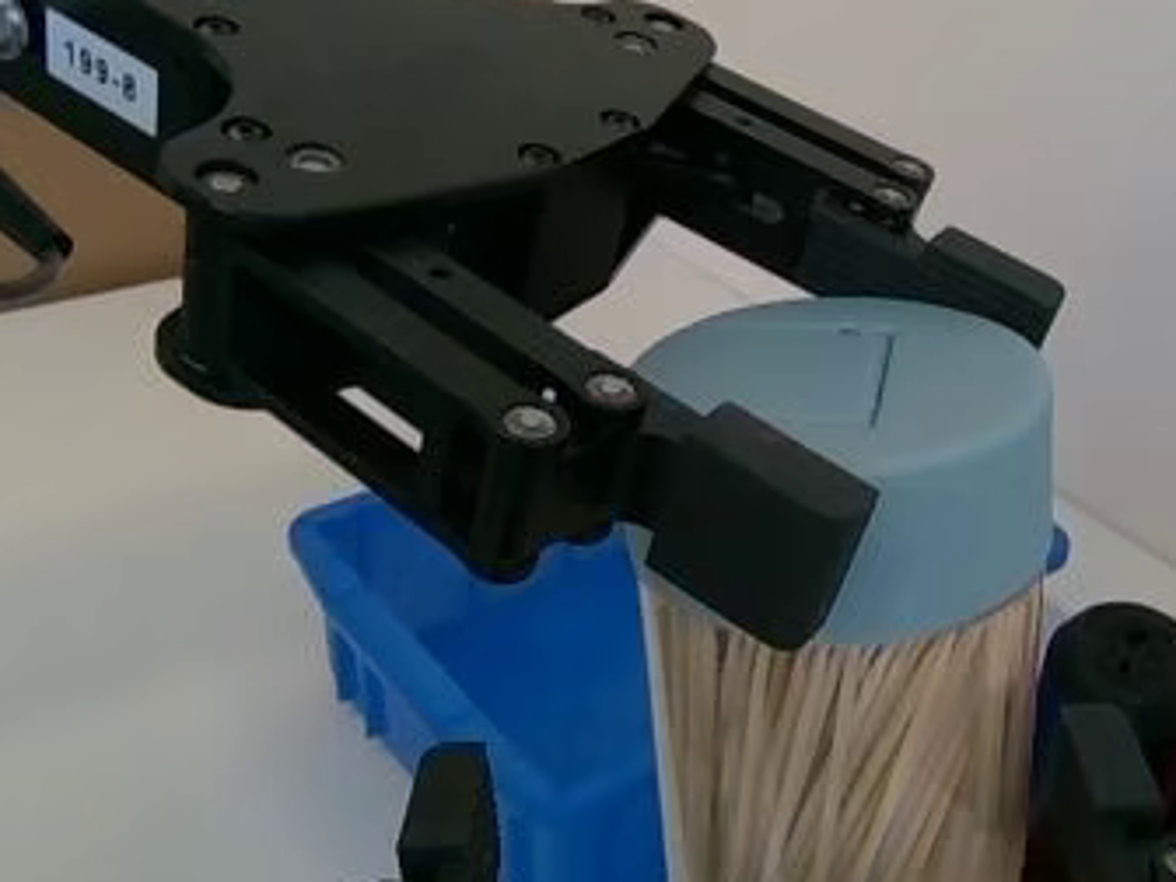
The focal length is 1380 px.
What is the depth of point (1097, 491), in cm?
65.3
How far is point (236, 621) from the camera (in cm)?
54.2
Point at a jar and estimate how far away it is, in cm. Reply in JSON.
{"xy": [845, 775], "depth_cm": 14.9}
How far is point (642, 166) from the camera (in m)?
0.184
